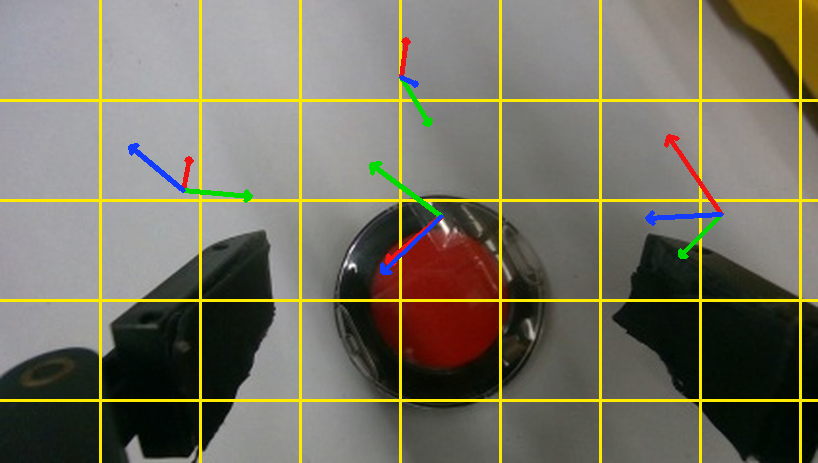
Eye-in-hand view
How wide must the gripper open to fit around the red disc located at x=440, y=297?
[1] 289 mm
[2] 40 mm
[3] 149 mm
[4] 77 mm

[2]

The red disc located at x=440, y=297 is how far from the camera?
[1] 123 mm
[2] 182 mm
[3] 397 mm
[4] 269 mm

[1]

